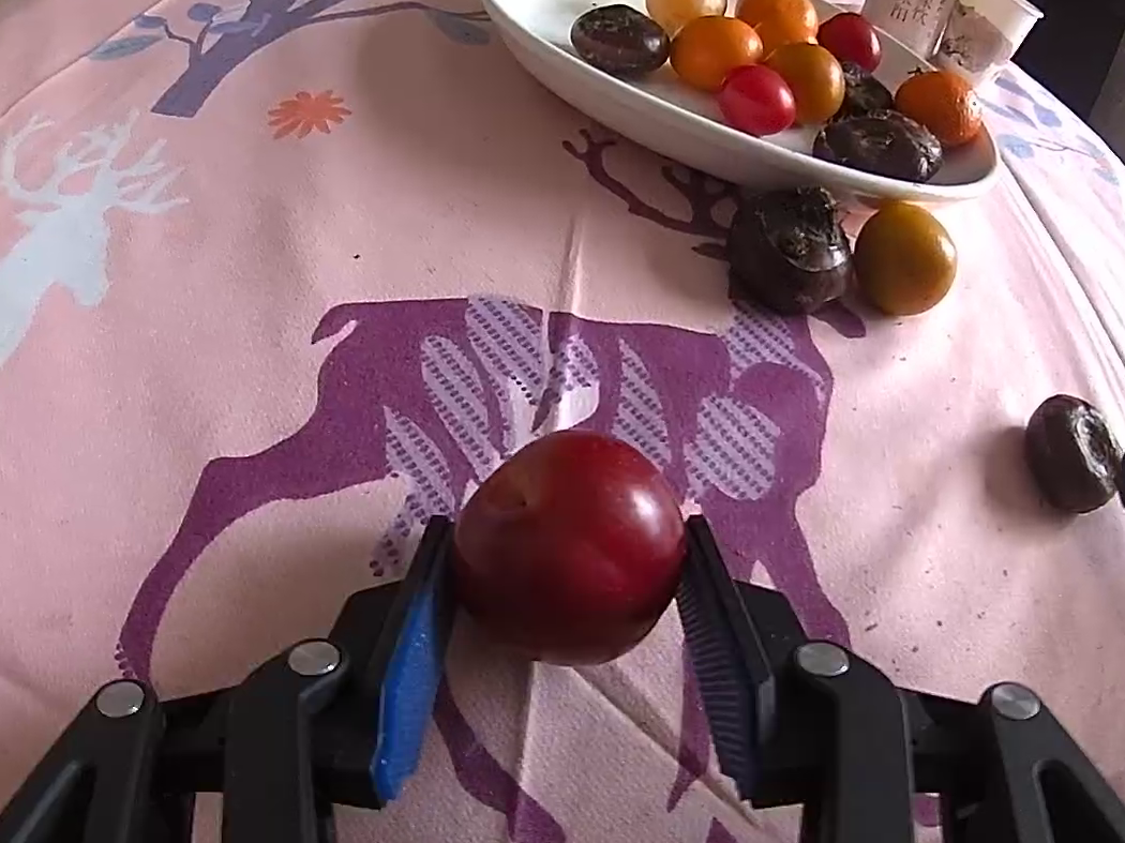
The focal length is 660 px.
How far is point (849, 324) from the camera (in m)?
0.200
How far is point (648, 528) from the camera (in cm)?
10.3
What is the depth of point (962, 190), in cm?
20.4
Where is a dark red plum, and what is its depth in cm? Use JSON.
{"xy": [570, 547], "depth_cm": 9.9}
